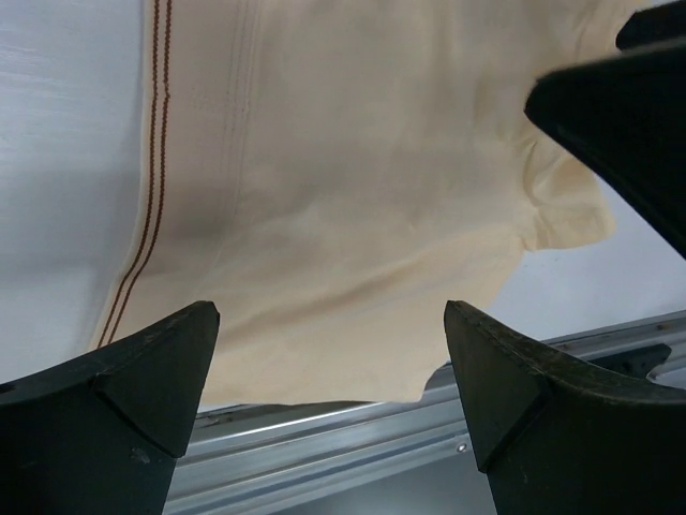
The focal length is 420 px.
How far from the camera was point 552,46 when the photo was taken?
7.75 inches

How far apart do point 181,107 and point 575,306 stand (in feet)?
1.07

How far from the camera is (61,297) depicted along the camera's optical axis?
0.16 metres

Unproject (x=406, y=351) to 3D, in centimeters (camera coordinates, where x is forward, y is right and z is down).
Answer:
(27.4, 4.0, 5.7)

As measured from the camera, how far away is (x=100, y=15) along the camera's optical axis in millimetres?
127

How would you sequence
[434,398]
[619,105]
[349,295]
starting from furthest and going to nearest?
[434,398] > [349,295] > [619,105]

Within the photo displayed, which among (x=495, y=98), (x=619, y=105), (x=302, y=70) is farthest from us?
(x=495, y=98)

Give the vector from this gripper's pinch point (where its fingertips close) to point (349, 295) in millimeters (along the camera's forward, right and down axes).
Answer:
(78, 8, 1)

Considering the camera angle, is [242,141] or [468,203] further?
[468,203]

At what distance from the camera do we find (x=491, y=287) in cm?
27.9

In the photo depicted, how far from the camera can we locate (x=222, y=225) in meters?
0.18

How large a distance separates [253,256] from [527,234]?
0.18 metres

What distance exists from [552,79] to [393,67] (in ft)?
0.27

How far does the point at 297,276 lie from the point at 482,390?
0.12 metres

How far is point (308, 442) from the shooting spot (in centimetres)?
27.7

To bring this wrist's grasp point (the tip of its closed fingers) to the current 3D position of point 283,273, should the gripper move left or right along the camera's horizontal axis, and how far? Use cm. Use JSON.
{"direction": "left", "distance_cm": 2.4}

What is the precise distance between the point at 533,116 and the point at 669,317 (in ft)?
1.49

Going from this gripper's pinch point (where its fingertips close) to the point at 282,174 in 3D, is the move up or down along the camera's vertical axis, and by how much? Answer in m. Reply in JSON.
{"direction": "up", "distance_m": 0.054}

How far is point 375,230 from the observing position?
0.698ft

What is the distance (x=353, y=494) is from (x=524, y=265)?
0.22m

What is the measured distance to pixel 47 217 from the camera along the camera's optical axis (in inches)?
5.82

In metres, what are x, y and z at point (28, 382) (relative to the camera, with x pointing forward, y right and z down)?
(0.080, -0.062, 0.023)

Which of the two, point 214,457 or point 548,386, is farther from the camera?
point 214,457

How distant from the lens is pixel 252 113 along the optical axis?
0.16m

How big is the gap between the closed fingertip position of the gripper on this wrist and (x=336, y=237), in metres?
0.06

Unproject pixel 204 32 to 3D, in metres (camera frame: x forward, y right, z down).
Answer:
(0.140, -0.048, -0.078)

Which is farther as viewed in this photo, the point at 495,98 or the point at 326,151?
the point at 495,98
